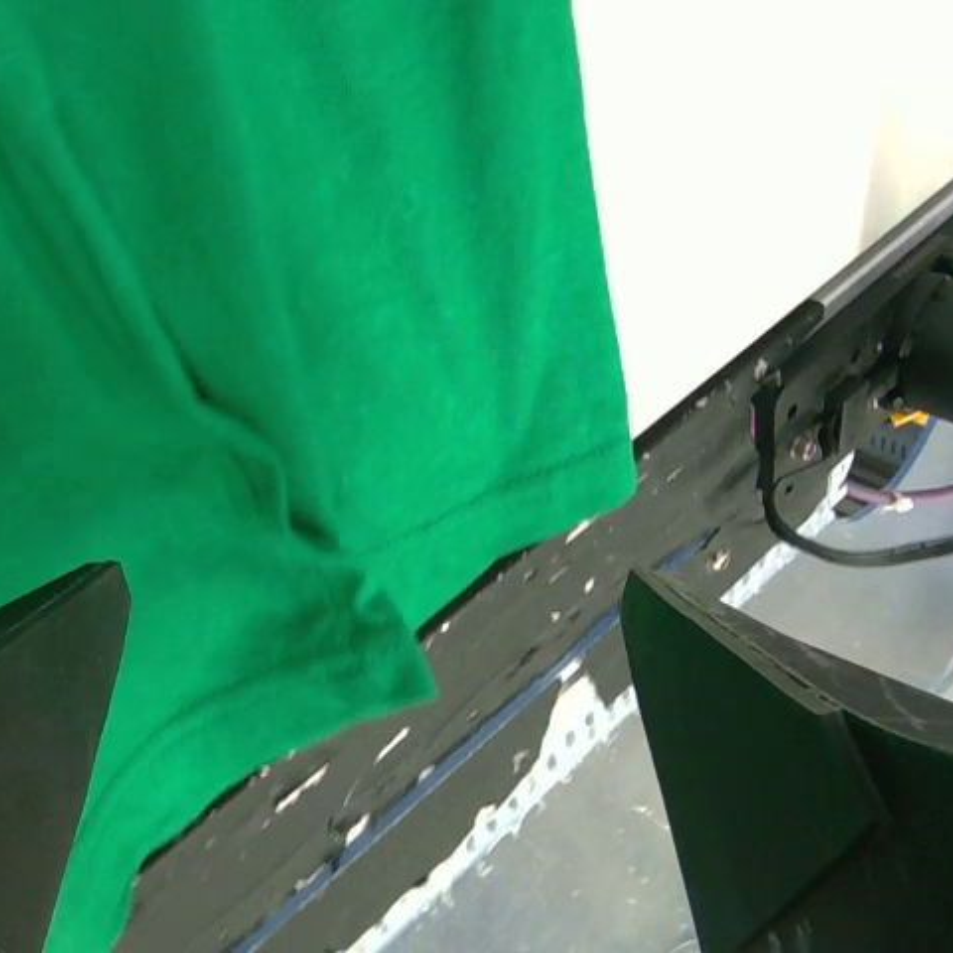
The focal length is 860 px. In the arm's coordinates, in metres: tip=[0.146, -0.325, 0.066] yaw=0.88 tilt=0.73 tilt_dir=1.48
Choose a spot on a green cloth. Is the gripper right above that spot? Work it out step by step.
Green cloth: pixel (50, 286)
Spot straight below the gripper: (229, 472)
Error right in the image ≈ -0.030 m
Error up in the image ≈ 0.045 m
Image right, in the arm's axes = (cos(yaw), sin(yaw)) = (cos(0.88), sin(0.88)) = (0.637, 0.771)
Image up, in the arm's axes = (-sin(yaw), cos(yaw)) = (-0.771, 0.637)
Move = error right × image right + error up × image up = -0.030 × (0.637, 0.771) + 0.045 × (-0.771, 0.637) = (-0.054, 0.006) m
New position = tip + move = (0.146, -0.325) + (-0.054, 0.006) = (0.092, -0.319) m
Length of the move = √((-0.054)² + 0.006²) = 0.054 m
Lined up (within 0.02 m)? 0.054 ≥ 0.02, so no
